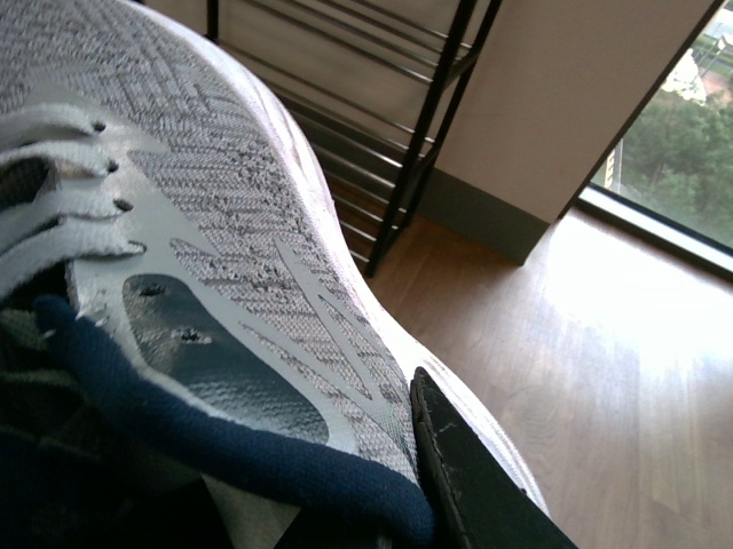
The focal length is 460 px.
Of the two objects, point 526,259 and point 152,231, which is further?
point 526,259

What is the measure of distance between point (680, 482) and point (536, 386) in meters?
0.268

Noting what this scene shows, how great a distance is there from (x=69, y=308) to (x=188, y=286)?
0.059 ft

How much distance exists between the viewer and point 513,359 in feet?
2.593

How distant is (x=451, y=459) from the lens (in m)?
0.070

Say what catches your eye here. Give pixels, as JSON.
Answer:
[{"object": "window", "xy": [680, 136]}]

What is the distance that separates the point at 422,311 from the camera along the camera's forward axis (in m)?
0.802

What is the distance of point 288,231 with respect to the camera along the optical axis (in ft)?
0.340

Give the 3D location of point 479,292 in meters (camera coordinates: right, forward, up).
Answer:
(0.214, 0.869, -0.023)

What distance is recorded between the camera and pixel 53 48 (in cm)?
11.7

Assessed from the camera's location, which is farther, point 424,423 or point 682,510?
point 682,510

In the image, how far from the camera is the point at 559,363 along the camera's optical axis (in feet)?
2.672

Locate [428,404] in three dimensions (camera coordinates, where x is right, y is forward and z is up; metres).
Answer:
(0.011, 0.082, -0.023)

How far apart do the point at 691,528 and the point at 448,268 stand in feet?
1.828

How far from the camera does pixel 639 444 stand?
0.754 meters

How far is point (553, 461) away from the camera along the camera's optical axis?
686 millimetres

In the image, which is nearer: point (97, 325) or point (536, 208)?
point (97, 325)

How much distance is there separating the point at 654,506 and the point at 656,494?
0.022 meters
